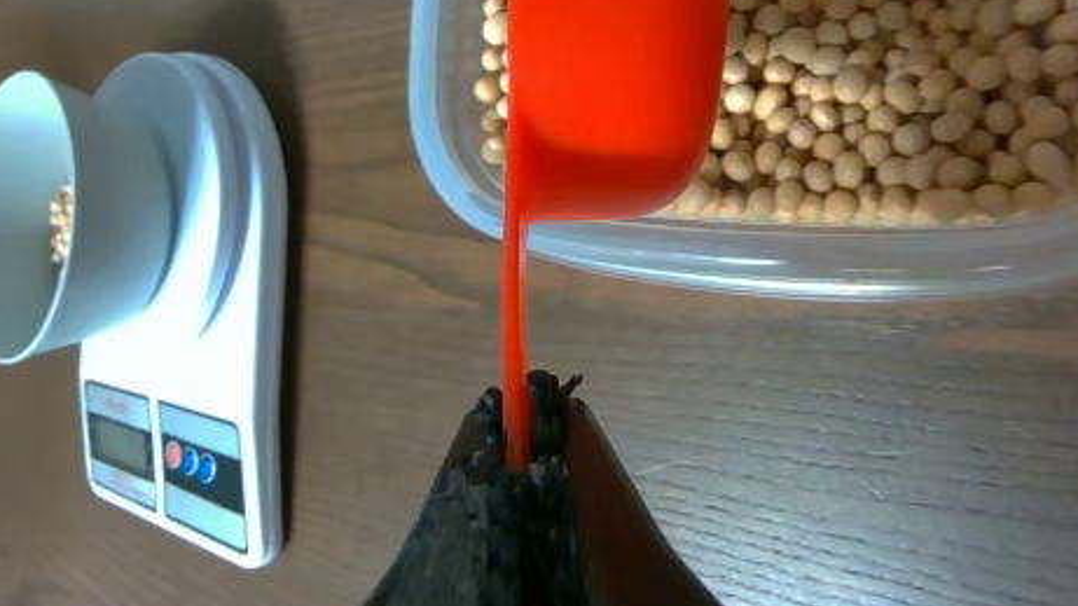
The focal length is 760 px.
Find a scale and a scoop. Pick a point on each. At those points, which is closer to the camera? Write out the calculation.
Scale: pixel (181, 375), depth ≈ 33.7 cm
Scoop: pixel (618, 5), depth ≈ 10.1 cm
Compare the depths: 10.1 < 33.7
Closer to the camera: scoop
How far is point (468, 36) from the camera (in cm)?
19.4
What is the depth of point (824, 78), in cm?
16.3
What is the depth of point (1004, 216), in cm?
13.4
